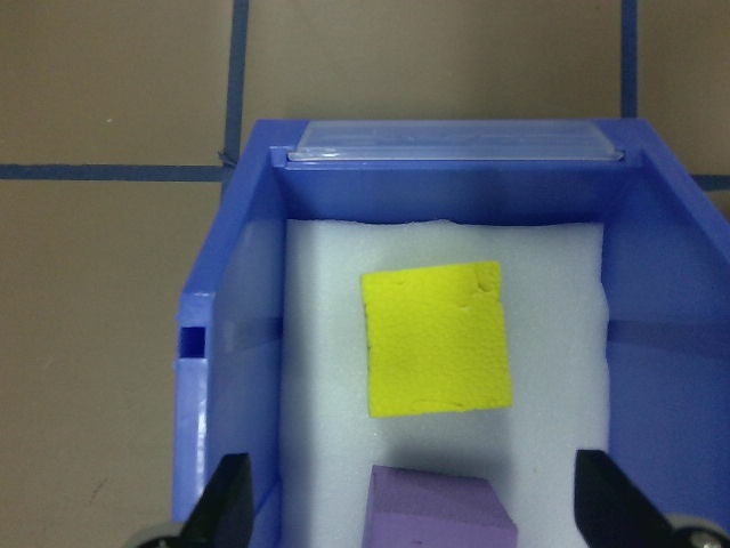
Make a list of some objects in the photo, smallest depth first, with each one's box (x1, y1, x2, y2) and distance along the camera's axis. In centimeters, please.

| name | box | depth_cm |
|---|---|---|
| yellow foam block | [362, 261, 512, 417] | 21.2 |
| purple foam block | [363, 466, 517, 548] | 21.9 |
| blue plastic bin | [173, 120, 730, 548] | 22.1 |
| white foam sheet | [279, 220, 609, 548] | 27.1 |

